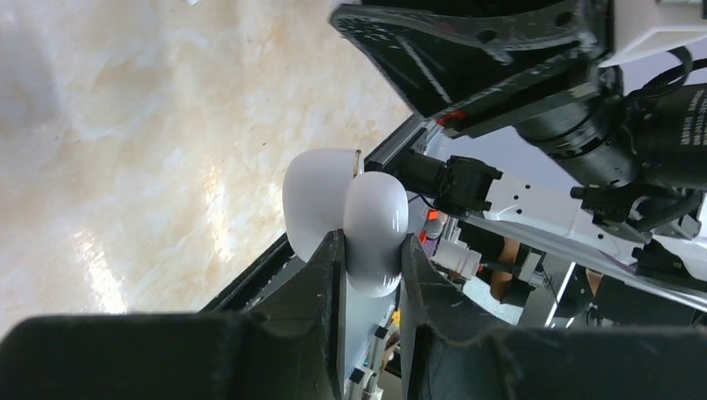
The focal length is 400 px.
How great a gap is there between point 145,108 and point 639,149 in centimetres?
26.3

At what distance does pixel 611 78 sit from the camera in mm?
214

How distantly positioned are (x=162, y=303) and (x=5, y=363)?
24.4 cm

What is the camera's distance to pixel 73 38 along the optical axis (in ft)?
0.51

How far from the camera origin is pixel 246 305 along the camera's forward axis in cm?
34.8

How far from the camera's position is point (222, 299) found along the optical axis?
0.31 metres

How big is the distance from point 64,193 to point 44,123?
0.03 meters

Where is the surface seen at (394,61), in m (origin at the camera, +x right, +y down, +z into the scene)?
(0.023, -0.076, 0.214)

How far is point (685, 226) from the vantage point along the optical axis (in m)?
0.28

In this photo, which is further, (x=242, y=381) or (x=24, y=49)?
(x=24, y=49)

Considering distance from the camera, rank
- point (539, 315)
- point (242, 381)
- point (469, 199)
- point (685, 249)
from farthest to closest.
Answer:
point (539, 315)
point (469, 199)
point (685, 249)
point (242, 381)

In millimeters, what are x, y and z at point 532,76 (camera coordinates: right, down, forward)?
(85, -58, 182)

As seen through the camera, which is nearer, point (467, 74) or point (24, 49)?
point (24, 49)

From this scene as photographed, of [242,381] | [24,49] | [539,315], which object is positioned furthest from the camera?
[539,315]

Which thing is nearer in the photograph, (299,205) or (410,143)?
(299,205)

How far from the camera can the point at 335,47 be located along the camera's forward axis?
1.083 ft

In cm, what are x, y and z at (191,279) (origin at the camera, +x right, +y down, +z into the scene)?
(-10.8, 5.3, 27.2)

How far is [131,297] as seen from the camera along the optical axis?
228 millimetres

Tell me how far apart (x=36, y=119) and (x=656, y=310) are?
1.14 metres

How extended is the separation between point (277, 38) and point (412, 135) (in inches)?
15.83

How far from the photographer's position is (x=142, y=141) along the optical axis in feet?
0.65

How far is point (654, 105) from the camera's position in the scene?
0.21 meters

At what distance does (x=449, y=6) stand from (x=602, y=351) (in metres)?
0.21
